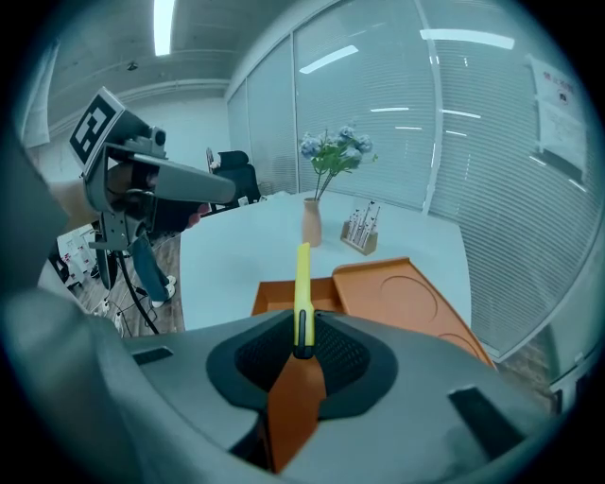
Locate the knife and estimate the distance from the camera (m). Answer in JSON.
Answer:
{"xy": [303, 283], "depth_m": 0.125}

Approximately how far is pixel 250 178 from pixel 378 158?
4.166ft

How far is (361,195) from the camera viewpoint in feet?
3.01

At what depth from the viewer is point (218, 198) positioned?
12.5 cm

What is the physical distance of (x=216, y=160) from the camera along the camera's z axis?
8.336 feet

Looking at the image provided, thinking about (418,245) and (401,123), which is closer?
(418,245)

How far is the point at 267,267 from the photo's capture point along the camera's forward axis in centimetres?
33.3

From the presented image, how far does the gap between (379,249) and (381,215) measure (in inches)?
12.45

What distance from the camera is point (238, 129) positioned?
2.05 meters

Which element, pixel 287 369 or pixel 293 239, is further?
pixel 293 239

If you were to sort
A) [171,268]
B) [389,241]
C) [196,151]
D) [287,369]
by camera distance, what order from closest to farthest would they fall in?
[287,369]
[389,241]
[171,268]
[196,151]

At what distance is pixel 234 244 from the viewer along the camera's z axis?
0.43 meters

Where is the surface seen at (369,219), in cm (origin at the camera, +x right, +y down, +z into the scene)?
(17.4, -5.2, 34.7)

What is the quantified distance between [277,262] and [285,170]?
1386 mm

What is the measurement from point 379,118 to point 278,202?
2.620ft

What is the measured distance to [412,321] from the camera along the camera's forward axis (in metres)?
0.13

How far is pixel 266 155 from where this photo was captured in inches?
65.24

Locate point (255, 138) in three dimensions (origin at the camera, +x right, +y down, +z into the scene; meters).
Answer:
(-0.654, -1.433, 1.709)
